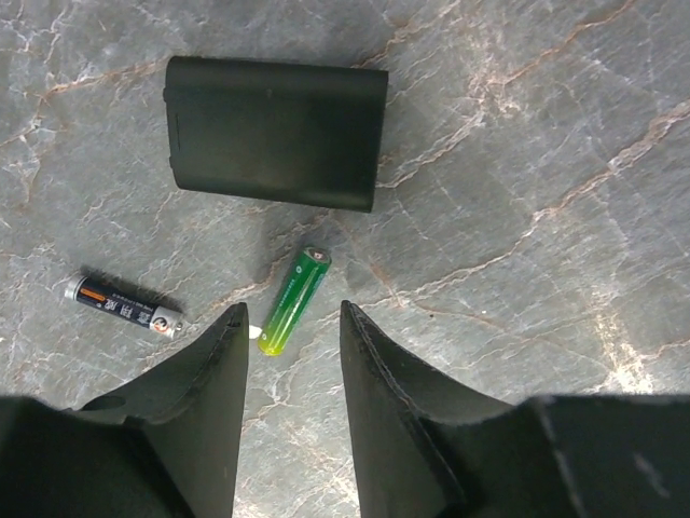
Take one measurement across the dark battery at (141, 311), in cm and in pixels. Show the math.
Real size ~ 4.4 cm
Edges: (69, 284), (181, 327)
Apparent size = sqrt((181 - 69)**2 + (327 - 284)**2) = 120 px
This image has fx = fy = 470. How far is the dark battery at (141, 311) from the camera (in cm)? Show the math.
Distance = focal length * real size / apparent size = 470 * 4.4 / 120 = 17.2 cm
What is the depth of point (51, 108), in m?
0.145
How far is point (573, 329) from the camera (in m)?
0.156
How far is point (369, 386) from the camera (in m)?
0.088
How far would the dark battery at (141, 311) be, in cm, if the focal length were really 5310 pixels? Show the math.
Distance = focal length * real size / apparent size = 5310 * 4.4 / 120 = 194.7 cm
